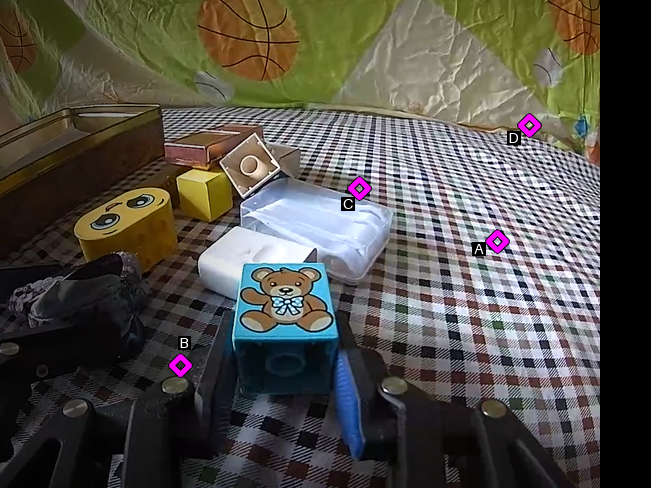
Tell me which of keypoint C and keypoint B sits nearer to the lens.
Looks like keypoint B.
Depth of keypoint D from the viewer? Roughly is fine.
430 millimetres, roughly.
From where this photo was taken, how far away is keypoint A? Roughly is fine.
Around 212 millimetres.
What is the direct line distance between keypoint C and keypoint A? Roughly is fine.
Around 118 millimetres.
